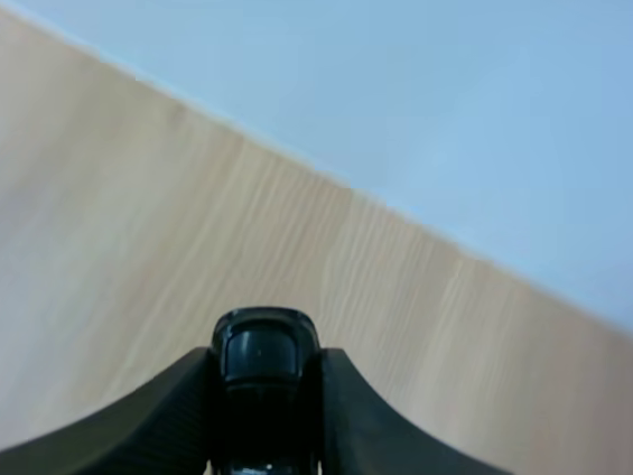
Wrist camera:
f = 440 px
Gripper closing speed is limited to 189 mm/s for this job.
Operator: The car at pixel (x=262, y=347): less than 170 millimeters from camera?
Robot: yes
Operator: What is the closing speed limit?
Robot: 189 mm/s
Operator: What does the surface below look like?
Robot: Light wood grain beside pale blue
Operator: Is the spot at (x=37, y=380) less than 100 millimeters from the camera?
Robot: no
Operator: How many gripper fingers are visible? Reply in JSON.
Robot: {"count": 2}
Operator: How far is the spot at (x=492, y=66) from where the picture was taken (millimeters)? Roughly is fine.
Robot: 166
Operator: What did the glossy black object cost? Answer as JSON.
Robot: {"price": null, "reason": "cannot tell from the photo"}
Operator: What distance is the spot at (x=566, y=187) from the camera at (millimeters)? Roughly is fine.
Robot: 205
